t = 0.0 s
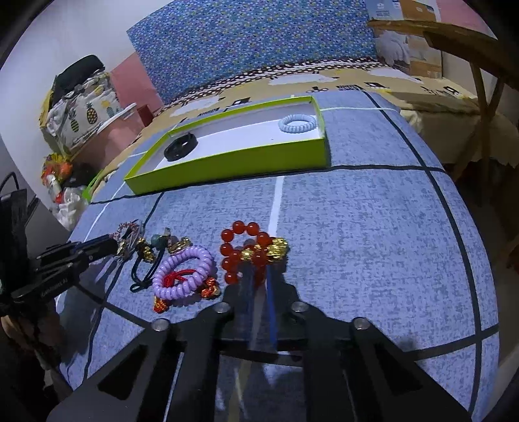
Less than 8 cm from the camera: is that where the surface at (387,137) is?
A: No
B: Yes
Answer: A
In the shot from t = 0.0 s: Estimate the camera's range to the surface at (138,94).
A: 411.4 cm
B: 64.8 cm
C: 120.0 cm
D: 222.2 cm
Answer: C
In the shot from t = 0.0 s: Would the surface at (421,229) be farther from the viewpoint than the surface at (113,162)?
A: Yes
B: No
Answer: B
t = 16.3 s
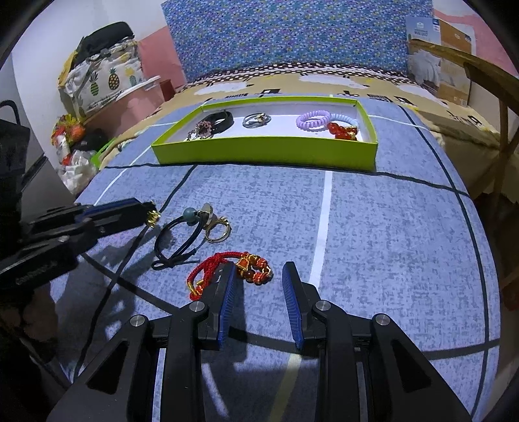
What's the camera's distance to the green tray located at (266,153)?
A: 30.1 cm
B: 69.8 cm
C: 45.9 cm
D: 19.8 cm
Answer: D
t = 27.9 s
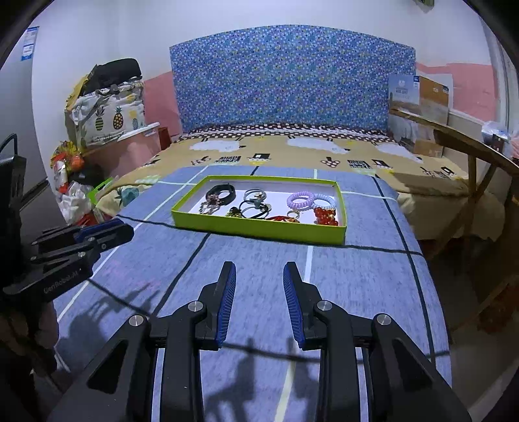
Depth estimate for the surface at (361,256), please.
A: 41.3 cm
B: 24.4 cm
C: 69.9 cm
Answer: B
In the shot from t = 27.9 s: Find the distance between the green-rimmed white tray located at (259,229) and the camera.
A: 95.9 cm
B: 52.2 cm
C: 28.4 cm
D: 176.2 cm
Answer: C
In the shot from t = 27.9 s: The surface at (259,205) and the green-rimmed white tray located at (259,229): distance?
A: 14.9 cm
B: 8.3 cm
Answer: B
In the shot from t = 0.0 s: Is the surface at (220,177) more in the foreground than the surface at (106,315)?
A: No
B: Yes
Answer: A
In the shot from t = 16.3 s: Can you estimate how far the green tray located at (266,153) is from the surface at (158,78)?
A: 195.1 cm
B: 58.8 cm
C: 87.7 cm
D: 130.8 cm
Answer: D
